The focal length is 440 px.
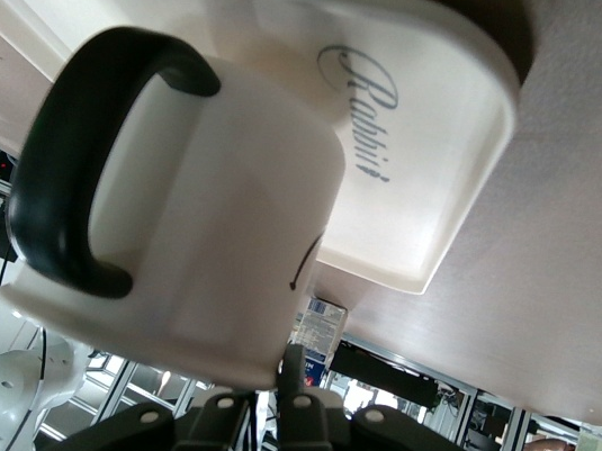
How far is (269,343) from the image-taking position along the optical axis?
0.123 m

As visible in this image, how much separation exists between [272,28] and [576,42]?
0.082 metres

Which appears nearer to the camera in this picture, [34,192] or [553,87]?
[34,192]

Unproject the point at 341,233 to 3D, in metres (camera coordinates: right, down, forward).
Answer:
(0.030, 0.006, 0.324)

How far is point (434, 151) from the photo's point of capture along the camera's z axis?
16.2cm

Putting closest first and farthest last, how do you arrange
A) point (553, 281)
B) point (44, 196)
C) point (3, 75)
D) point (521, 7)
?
1. point (44, 196)
2. point (521, 7)
3. point (553, 281)
4. point (3, 75)

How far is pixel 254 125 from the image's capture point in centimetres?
11.9

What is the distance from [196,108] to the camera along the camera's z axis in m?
0.112

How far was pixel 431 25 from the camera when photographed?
0.303ft

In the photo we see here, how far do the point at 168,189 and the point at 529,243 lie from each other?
17.8 cm

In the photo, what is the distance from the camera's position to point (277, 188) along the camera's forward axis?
0.404ft

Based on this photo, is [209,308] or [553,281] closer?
[209,308]

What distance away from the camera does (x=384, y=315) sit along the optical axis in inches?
26.24

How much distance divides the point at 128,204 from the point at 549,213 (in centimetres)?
15.8

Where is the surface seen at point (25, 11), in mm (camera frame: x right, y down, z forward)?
(-123, -95, 192)

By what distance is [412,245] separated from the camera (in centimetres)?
28.0

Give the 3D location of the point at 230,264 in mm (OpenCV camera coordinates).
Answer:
(-18, 10, 113)

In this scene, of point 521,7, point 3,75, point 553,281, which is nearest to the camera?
point 521,7

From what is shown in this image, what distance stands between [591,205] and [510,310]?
0.207 m

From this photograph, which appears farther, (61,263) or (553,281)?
(553,281)

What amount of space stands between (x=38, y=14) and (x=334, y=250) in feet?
0.876

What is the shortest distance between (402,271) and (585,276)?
0.149 meters

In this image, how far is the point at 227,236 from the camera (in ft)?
0.372
